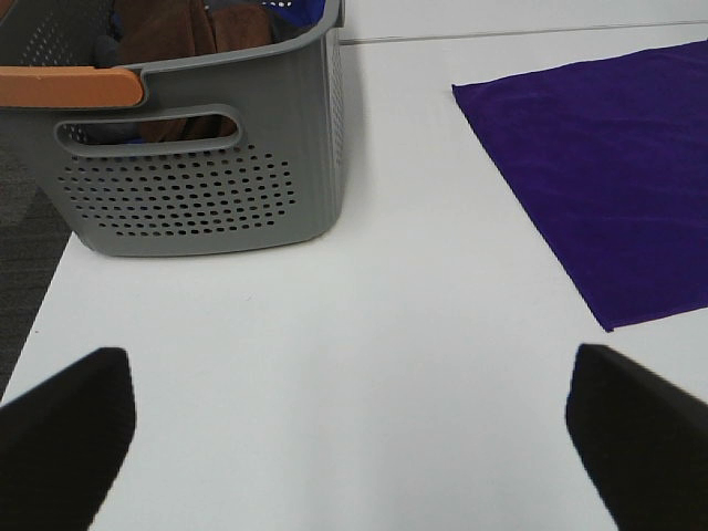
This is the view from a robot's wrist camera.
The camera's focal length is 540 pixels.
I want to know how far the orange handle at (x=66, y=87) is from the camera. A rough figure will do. 31 centimetres
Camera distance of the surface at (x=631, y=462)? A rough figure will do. 10 centimetres
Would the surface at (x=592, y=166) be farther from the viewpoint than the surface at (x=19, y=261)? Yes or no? No
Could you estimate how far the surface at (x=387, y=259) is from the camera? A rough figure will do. 44 centimetres
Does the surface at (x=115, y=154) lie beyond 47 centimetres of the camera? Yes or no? No
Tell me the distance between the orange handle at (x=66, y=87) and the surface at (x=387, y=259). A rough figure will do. 25 centimetres
